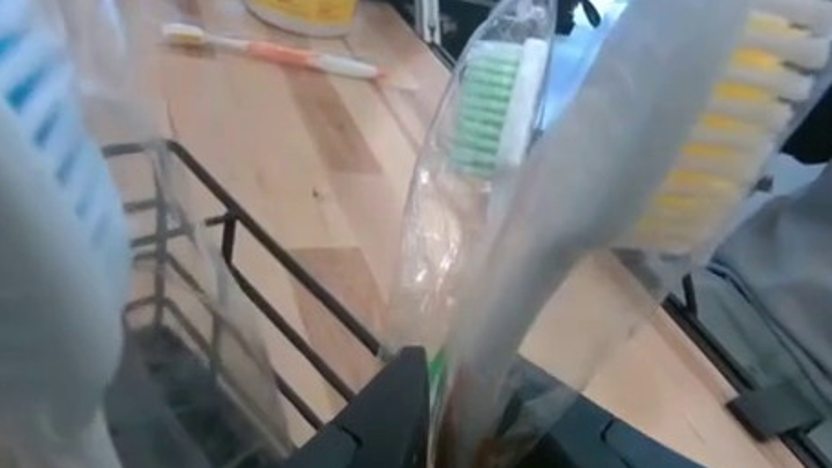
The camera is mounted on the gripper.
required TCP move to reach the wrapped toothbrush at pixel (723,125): right by 0.023 m / up by 0.047 m / back by 0.035 m
